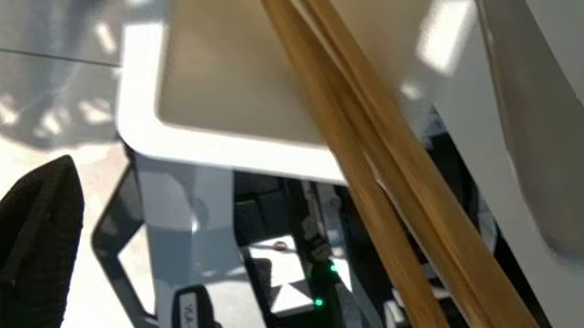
### depth of the spot at pixel (x=243, y=244)
68.5 cm, roughly.

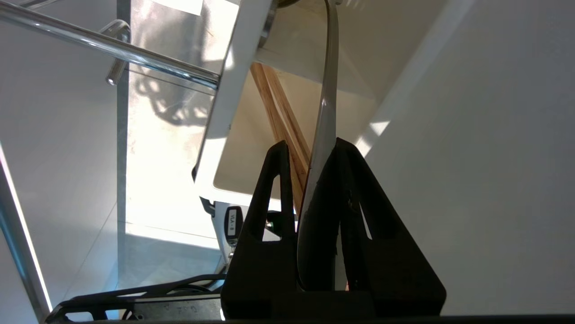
### depth of the spot at pixel (x=133, y=79)
75.9 cm, roughly.

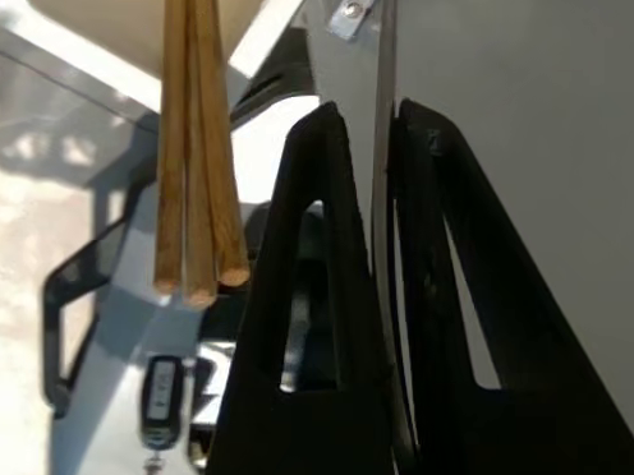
### depth of the spot at pixel (x=1, y=230)
98.4 cm, roughly.

